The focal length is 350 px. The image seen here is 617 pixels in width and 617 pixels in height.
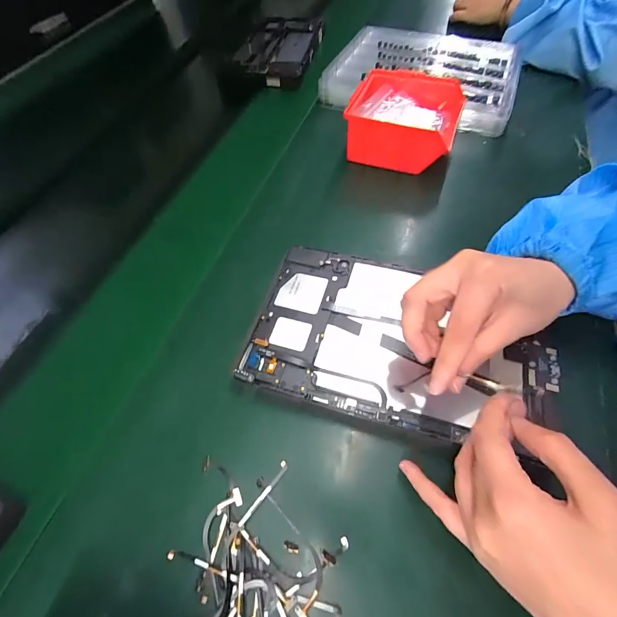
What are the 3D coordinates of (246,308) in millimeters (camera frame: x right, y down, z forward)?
(-66, -1, 370)

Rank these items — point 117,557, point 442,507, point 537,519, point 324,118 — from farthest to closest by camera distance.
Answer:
point 324,118
point 117,557
point 442,507
point 537,519

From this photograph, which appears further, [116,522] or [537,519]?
[116,522]

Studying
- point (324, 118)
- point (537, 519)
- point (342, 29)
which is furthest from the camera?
point (342, 29)

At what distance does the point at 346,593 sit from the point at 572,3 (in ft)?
2.714

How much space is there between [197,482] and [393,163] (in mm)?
423

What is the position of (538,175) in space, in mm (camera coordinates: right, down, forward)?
(471, -272, 707)

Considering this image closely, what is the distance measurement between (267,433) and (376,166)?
0.367 metres

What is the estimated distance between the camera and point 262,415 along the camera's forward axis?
29.7cm

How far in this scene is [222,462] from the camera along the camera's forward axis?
276mm

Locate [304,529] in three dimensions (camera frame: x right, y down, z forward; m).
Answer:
(-0.003, 0.157, 0.248)

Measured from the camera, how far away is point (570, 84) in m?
0.575

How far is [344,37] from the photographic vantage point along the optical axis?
42.35 inches

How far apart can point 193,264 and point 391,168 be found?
0.285 metres

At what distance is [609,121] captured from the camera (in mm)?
634

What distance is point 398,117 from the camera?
463 millimetres

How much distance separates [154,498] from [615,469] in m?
0.351

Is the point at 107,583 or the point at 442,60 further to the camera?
the point at 442,60

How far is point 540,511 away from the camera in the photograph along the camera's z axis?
0.161m

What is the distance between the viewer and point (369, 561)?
0.234 m

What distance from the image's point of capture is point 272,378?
0.284 metres

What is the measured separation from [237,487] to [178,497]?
0.152ft

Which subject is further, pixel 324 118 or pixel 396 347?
pixel 324 118
